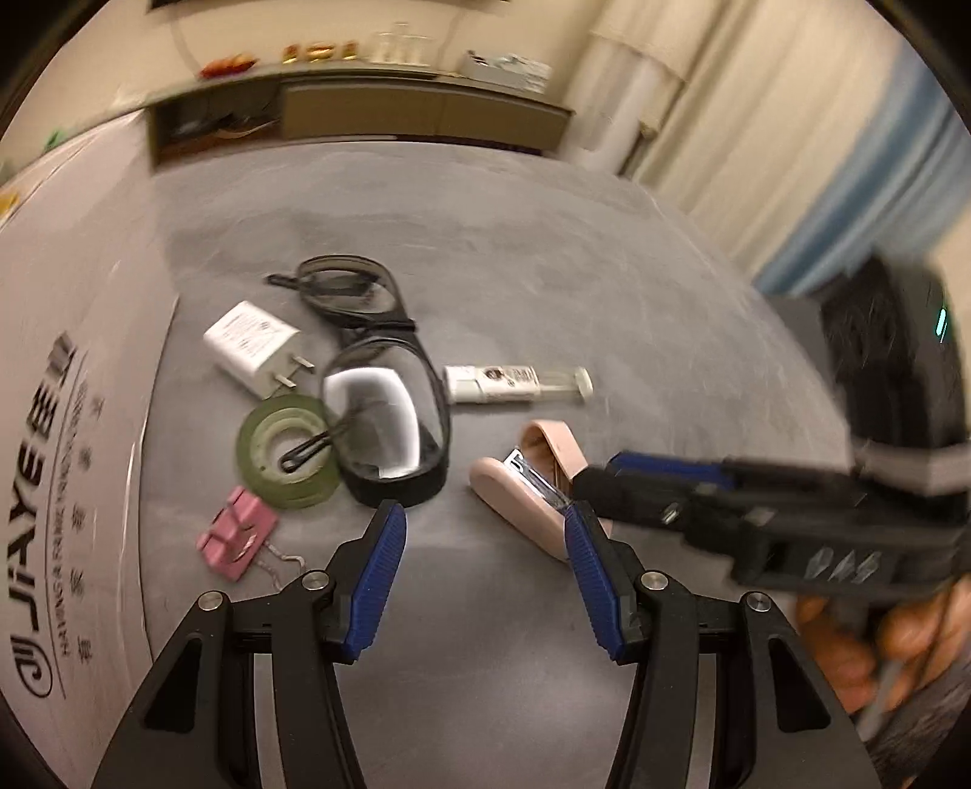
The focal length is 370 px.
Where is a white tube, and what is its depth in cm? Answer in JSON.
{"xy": [516, 383], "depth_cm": 18.3}
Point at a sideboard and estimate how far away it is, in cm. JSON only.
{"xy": [425, 115], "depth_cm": 102.0}
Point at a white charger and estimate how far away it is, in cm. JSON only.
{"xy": [252, 346], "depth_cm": 13.8}
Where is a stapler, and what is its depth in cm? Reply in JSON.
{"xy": [522, 492], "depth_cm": 13.8}
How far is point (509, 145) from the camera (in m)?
1.318
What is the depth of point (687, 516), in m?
0.101
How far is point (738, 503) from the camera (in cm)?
8.7
